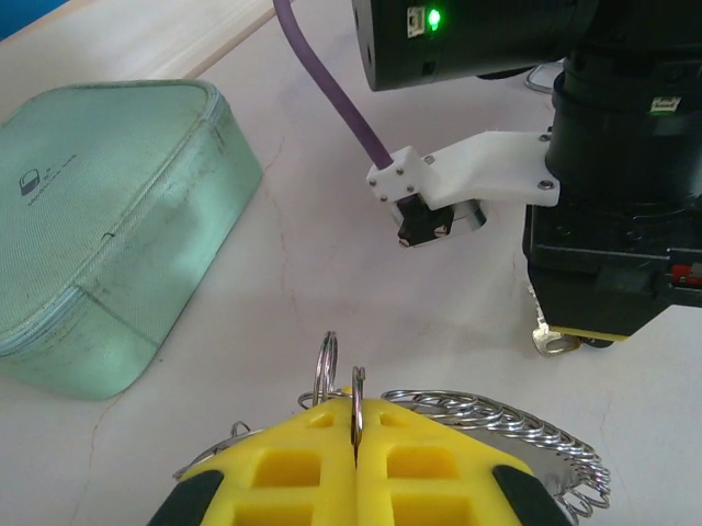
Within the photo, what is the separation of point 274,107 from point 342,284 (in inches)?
10.31

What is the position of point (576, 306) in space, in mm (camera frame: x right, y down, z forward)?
(99, 19, 189)

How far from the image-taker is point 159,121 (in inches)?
13.14

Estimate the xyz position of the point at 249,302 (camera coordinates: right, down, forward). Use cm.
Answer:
(-7.6, 3.0, 32.1)

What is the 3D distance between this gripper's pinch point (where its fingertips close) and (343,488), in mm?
32

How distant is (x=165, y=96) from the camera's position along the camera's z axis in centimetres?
35.4

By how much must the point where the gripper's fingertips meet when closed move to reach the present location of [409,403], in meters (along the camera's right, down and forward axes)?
(0.014, 0.004, 0.024)

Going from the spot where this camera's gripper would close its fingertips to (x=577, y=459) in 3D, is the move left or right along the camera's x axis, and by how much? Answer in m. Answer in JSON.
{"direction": "right", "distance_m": 0.074}

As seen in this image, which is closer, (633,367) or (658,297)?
(658,297)

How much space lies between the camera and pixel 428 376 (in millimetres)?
256

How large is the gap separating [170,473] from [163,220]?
163mm

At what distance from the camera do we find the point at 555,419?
8.92 inches

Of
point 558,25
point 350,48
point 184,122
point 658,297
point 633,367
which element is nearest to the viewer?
point 558,25

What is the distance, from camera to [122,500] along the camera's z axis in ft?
0.84

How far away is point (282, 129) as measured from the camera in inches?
17.60

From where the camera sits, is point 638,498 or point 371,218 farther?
point 371,218

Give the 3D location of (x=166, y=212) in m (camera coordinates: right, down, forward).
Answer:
(-0.129, -0.035, 0.300)

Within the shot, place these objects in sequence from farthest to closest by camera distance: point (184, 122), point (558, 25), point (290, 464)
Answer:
point (184, 122) → point (558, 25) → point (290, 464)

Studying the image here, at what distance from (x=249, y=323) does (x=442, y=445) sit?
0.837 feet

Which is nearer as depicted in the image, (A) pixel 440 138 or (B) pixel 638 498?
(B) pixel 638 498

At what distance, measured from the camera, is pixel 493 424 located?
121mm

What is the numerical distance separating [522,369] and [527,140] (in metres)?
0.13

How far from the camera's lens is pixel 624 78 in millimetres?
129

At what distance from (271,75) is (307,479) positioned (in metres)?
0.53

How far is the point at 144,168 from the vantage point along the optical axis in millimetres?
303

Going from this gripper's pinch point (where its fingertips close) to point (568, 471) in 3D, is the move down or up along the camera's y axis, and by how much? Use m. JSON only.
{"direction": "down", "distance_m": 0.037}

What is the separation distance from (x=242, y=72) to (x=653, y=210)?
51.4 centimetres
